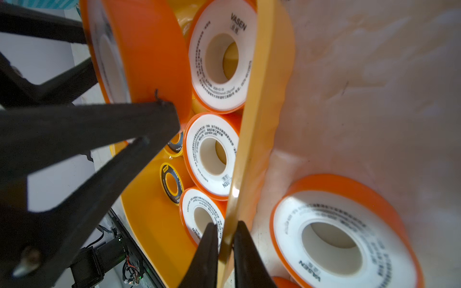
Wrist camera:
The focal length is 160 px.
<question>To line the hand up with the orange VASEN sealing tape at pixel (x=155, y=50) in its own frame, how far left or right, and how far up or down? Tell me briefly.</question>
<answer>Shift 3.0 centimeters to the left and 8.9 centimeters up.</answer>
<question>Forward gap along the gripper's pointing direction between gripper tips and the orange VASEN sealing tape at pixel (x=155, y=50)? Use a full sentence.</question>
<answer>The approach depth from the fingertips to the orange VASEN sealing tape at pixel (x=155, y=50) is about 1.3 centimeters.</answer>
